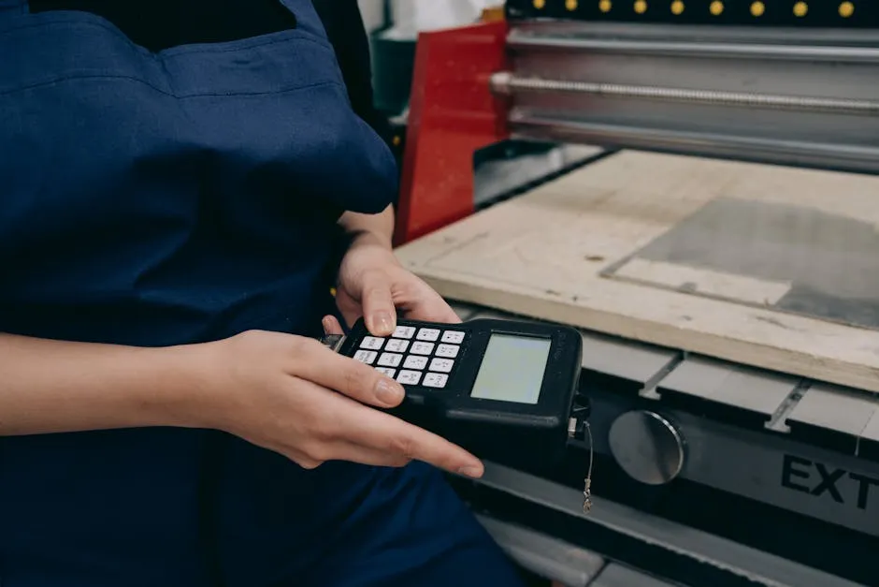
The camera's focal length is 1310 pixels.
range the handheld control pendant seen at column 484, row 385 to the red metal panel seen at column 449, row 124:
55 centimetres.
the handheld control pendant_width:
9 centimetres.
the handheld control pendant z distance from camera:
89 centimetres.
the black plastic casing estimated length:
16 centimetres.
